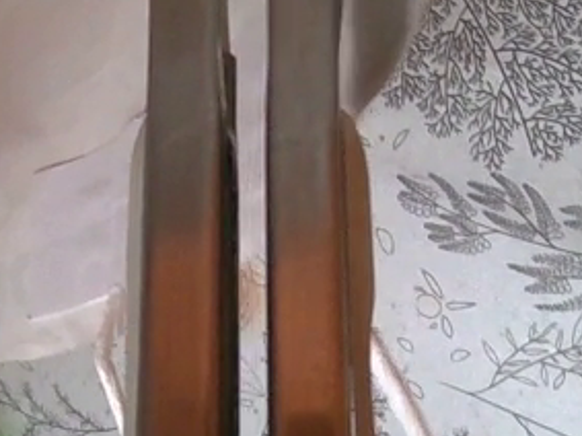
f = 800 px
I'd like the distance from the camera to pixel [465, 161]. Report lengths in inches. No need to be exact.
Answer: Roughly 9 in
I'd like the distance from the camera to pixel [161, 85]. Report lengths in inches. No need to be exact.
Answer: Roughly 3 in
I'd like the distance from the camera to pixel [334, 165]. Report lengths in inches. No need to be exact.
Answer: Roughly 3 in
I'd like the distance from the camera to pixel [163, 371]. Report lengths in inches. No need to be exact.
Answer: Roughly 3 in
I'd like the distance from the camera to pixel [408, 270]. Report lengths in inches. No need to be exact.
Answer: Roughly 10 in
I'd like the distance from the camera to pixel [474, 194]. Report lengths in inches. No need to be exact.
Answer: Roughly 9 in
